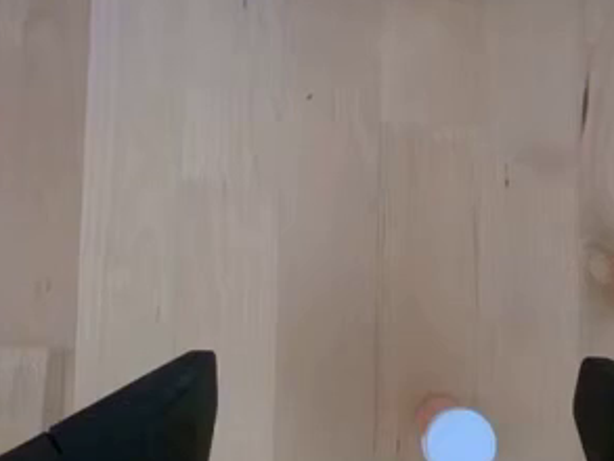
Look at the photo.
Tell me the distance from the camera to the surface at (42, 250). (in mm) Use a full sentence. The surface at (42, 250) lies at roughly 327 mm from the camera.
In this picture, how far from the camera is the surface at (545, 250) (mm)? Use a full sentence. Seen from the camera, the surface at (545, 250) lies at a depth of 315 mm.
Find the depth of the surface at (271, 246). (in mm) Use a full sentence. In this image, the depth of the surface at (271, 246) is roughly 322 mm.
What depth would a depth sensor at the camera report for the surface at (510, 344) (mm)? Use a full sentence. The surface at (510, 344) lies at roughly 311 mm from the camera.
